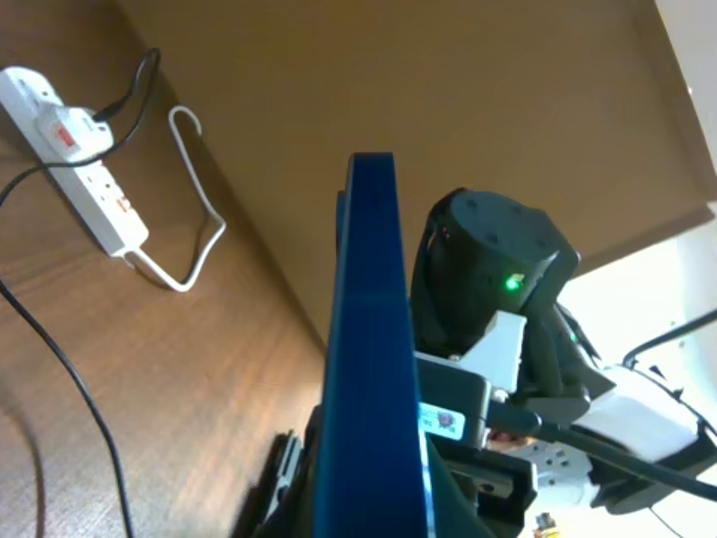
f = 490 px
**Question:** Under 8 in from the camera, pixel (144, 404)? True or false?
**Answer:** false

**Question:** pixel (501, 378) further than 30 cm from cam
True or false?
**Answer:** false

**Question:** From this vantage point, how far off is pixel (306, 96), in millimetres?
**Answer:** 872 mm.

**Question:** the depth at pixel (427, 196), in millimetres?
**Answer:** Its depth is about 897 mm.

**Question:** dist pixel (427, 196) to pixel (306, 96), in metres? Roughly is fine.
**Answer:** Estimated: 0.28 m.

